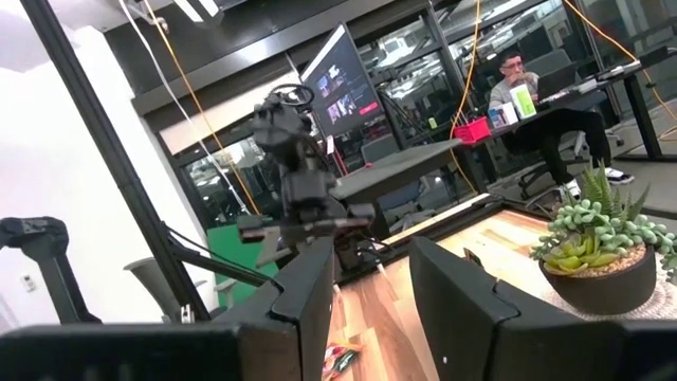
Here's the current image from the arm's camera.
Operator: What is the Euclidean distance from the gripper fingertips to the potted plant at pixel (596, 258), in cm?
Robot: 32.2 cm, roughly.
